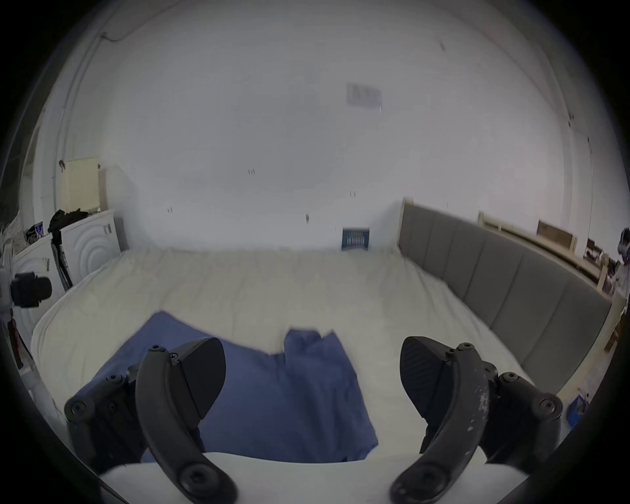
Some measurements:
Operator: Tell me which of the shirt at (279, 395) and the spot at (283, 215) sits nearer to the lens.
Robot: shirt at (279, 395)
